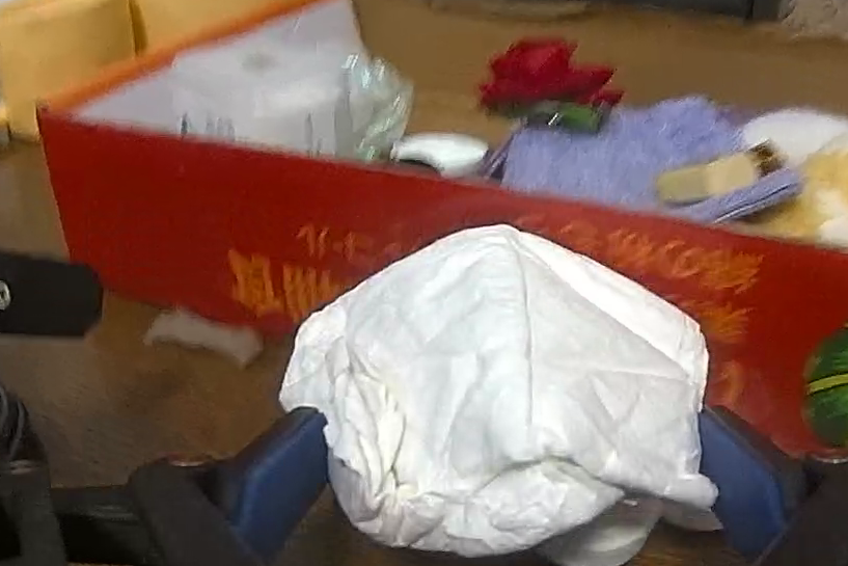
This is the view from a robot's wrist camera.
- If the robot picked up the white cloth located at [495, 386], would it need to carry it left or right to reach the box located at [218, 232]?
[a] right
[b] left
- [b]
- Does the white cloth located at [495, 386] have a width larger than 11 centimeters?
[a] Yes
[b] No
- [b]
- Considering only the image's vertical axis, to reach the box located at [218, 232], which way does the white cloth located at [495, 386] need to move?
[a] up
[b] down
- [a]
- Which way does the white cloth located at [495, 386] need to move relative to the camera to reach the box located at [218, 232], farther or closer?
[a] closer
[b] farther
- [b]
